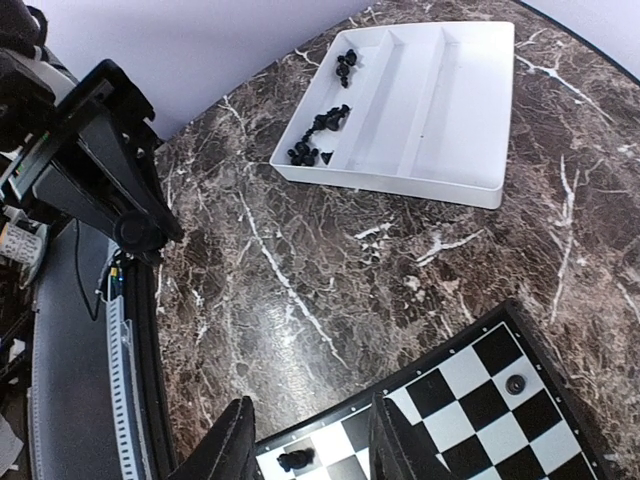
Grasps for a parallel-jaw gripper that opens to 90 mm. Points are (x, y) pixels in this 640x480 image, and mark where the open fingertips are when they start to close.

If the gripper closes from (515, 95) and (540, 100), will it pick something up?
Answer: No

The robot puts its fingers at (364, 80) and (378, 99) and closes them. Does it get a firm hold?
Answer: No

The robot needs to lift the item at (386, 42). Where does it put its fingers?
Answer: [[356, 87], [386, 92]]

